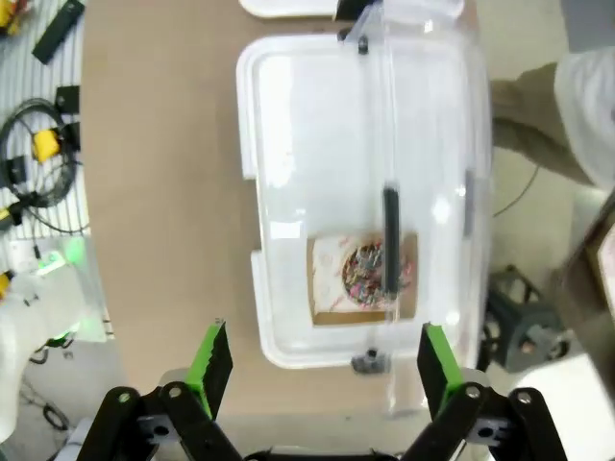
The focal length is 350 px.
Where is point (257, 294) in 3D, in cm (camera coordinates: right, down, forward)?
(-6.8, 7.5, 45.9)

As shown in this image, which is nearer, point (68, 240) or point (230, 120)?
point (230, 120)

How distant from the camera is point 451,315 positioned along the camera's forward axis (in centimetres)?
49.0

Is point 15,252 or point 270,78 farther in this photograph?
point 15,252

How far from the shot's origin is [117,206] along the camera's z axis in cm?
45.1

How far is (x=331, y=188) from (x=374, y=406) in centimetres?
37.2

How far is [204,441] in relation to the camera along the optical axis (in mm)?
72

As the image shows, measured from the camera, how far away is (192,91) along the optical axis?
418 millimetres

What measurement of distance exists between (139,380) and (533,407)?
0.597 metres

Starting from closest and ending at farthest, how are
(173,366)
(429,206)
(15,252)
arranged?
(429,206), (173,366), (15,252)

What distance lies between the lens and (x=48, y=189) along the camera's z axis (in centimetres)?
57.0

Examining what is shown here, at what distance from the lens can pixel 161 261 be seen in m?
0.470

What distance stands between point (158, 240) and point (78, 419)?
6.782 ft

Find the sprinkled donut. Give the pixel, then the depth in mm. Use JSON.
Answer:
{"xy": [370, 271], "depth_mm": 438}

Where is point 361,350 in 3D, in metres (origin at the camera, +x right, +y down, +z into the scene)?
(0.078, 0.163, 0.487)

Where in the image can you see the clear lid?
(423, 192)

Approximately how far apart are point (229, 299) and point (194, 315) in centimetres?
6.2

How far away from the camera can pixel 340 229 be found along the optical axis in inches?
18.19

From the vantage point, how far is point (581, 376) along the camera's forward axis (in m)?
0.575
